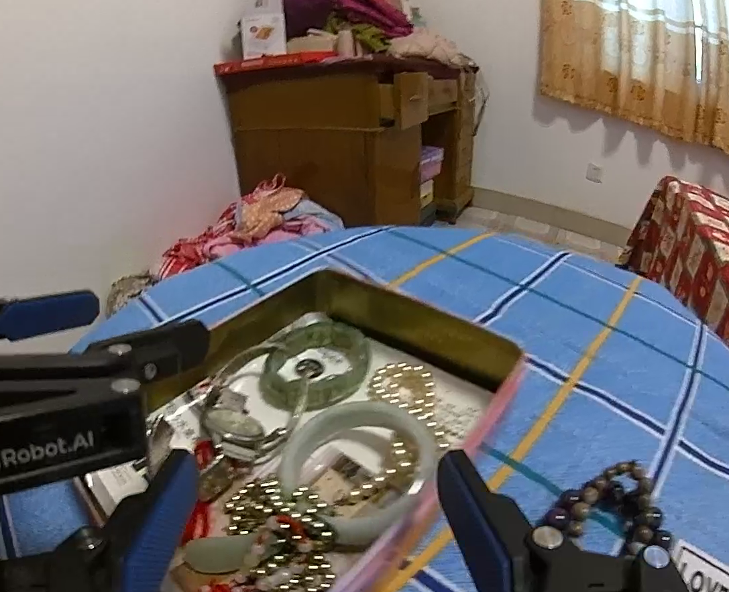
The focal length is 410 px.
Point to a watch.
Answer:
(235,425)

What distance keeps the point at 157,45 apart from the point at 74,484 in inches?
49.69

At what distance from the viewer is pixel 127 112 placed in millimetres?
955

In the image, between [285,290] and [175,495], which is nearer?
[175,495]

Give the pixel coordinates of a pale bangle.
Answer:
(359, 422)

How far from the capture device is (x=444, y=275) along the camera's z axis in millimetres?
338

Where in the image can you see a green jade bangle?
(318,361)

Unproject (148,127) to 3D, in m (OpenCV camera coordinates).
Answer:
(-0.619, -0.527, 1.037)

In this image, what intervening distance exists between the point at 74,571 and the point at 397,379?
0.202 meters

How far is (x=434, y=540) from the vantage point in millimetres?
157

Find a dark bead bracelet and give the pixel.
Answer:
[617,502]

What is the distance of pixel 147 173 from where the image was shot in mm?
1083

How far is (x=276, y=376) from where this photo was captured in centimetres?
23.1

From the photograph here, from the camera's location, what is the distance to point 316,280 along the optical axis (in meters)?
0.273

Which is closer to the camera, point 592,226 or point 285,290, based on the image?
point 285,290

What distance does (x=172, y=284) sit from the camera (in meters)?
0.329

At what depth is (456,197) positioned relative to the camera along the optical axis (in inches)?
77.88

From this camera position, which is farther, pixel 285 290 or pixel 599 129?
pixel 599 129

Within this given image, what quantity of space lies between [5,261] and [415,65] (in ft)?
4.255

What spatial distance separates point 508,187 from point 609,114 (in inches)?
28.42

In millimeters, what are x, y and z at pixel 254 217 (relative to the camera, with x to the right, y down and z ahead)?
(-308, -229, 1135)

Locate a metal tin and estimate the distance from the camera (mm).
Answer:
[486,348], 218 mm
